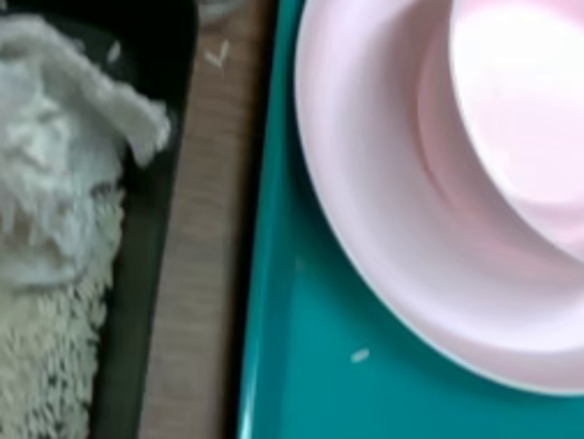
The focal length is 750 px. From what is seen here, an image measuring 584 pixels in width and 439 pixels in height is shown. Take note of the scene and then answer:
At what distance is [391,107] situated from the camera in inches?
9.66

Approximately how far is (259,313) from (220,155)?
53mm

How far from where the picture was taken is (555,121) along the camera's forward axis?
26.6 cm

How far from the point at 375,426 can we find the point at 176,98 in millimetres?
114

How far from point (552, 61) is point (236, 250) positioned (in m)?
0.135

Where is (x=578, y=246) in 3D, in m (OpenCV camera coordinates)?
(0.099, 0.009, 0.252)

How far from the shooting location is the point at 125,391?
0.196 meters

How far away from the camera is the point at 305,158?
0.732 ft

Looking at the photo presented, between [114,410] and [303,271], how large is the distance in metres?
0.070

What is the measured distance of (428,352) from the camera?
0.788 feet

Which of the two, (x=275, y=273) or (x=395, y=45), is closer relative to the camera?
(x=275, y=273)

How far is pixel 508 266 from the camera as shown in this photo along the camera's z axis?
244 millimetres

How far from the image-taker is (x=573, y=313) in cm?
24.5

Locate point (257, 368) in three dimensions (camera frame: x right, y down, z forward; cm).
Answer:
(-1.0, 4.3, 21.6)

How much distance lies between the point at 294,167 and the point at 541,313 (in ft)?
0.310

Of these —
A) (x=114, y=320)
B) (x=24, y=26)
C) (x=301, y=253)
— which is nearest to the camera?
(x=24, y=26)

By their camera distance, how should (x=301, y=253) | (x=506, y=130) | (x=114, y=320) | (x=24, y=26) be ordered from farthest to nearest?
(x=506, y=130) > (x=301, y=253) > (x=114, y=320) > (x=24, y=26)

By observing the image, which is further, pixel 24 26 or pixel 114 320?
pixel 114 320

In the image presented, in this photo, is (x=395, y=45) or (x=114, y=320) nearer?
(x=114, y=320)

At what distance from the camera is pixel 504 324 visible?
0.775 ft

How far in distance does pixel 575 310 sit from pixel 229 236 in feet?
0.390

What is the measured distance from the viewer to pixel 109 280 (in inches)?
8.57

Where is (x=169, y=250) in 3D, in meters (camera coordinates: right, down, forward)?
(-0.035, 0.010, 0.226)
